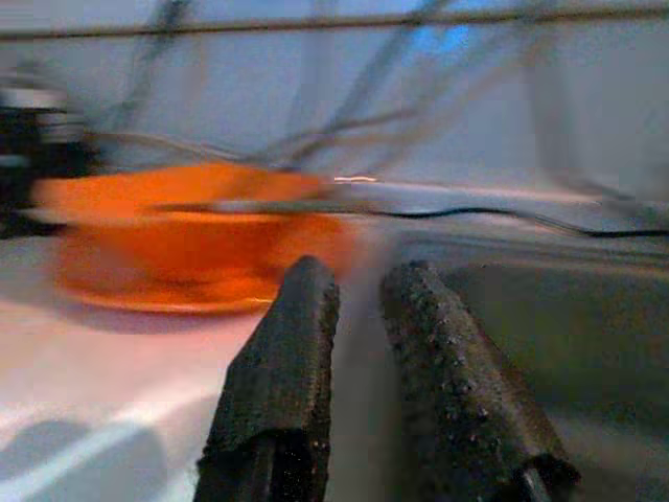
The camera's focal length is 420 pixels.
- Compare the spot at pixel (x=276, y=438) with the spot at pixel (x=647, y=464): which one is closer to the camera?
= spot at pixel (x=276, y=438)
- Could you figure out which of the spot at pixel (x=187, y=312) and the spot at pixel (x=184, y=479) is farther away?
= spot at pixel (x=187, y=312)
- how far away is the spot at pixel (x=207, y=309) from the camera in this shot
Measure in centimeters. Number only.
= 24.6
- Find the depth of the spot at pixel (x=416, y=208). Measure in centimeters. Number only.
= 46.1
- Need depth of the spot at pixel (x=138, y=364) from the camera. Measure in centimeters. Number only.
= 20.6
